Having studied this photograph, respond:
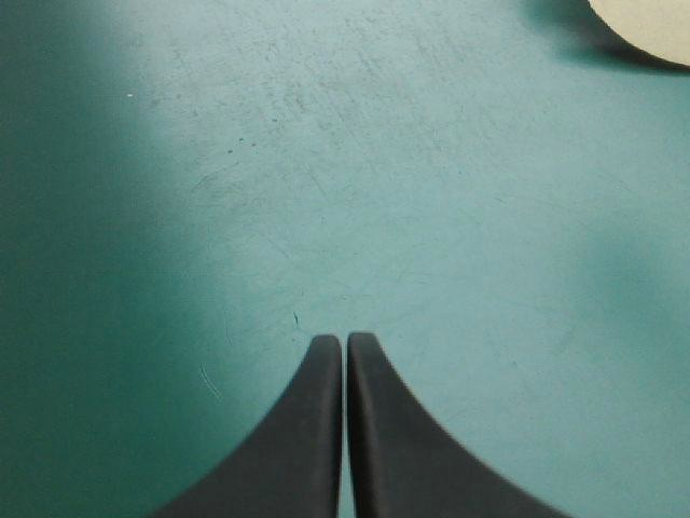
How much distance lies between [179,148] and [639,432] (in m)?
0.32

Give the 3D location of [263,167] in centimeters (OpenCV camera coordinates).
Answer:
(-5.2, -4.4, 36.2)

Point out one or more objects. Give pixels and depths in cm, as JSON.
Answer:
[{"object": "box", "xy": [646, 21], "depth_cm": 39.8}]

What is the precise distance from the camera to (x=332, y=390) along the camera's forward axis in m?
0.09

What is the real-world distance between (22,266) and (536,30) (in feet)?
1.40

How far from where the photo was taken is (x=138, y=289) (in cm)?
30.4

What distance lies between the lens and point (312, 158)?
36.7cm

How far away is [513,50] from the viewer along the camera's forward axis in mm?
441

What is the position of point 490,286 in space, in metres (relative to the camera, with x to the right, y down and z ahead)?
(0.085, 0.031, 0.304)

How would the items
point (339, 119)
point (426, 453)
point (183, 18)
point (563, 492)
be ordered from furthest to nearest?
point (183, 18) → point (339, 119) → point (563, 492) → point (426, 453)

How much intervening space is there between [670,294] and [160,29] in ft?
1.41

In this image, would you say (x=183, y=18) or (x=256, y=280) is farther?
(x=183, y=18)

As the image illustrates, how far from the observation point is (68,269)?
0.31m

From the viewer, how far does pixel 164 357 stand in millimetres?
279

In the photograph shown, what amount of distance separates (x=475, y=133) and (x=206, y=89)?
0.678ft

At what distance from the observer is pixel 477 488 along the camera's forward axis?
6.3 cm

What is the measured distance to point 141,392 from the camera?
10.56 inches

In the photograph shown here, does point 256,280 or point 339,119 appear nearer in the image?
point 256,280
